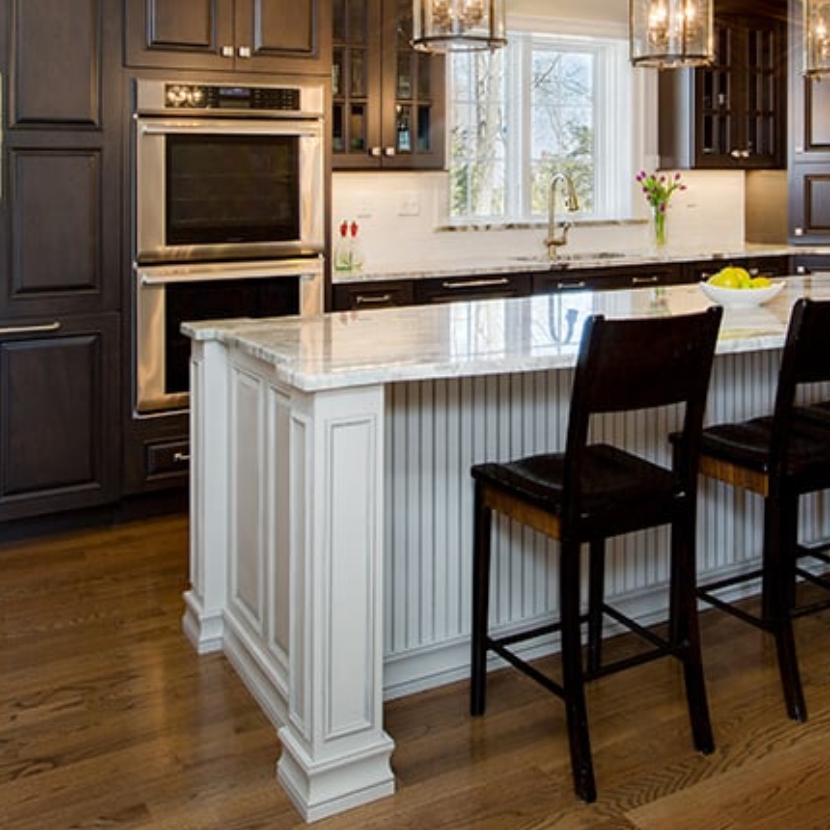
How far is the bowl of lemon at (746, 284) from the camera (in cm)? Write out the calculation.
Endpoints: (707, 278), (770, 301)
Actual size ≈ 20.5 cm
Size in pixels = √((770 - 707)² + (301 - 278)²) = 67 px
Focal length ≈ 1120 px
Distance from the camera = focal length × actual size / size in pixels = 1120 × 20.5 / 67 = 342.7 cm
